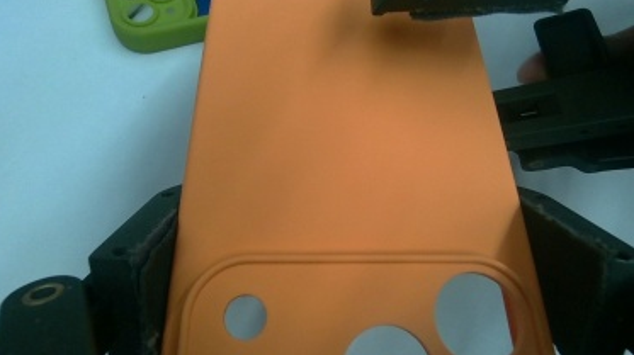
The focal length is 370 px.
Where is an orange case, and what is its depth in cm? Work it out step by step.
Pixel: (350, 202)
Opposite edges: (186, 180), (512, 180)
Span in pixels = 512 − 186 = 326 px
Physical span ≈ 7.0 cm
Depth = focal length × physical span ÷ span in pixels = 370 × 7.0 ÷ 326 = 7.9 cm
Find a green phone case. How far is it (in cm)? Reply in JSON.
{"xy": [157, 5], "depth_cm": 18.5}
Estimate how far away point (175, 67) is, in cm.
18.7
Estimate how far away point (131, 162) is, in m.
0.168
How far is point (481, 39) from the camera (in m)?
0.219
